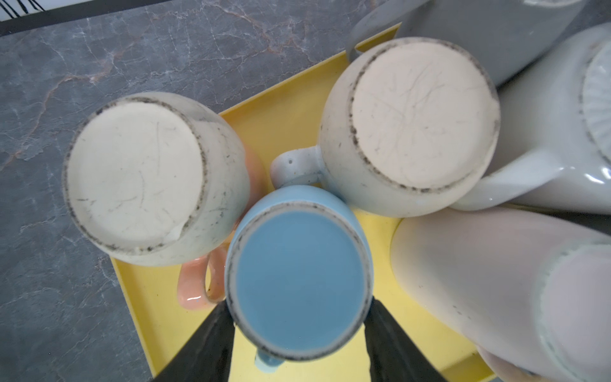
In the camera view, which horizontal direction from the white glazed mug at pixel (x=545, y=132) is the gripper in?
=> left
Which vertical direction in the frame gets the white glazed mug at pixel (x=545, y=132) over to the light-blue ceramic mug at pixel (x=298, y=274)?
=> down
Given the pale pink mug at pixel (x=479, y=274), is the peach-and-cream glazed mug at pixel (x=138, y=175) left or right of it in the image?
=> left
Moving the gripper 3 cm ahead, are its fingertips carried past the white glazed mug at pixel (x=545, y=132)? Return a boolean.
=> false
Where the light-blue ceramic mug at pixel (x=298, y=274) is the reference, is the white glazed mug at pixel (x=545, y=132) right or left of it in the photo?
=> right
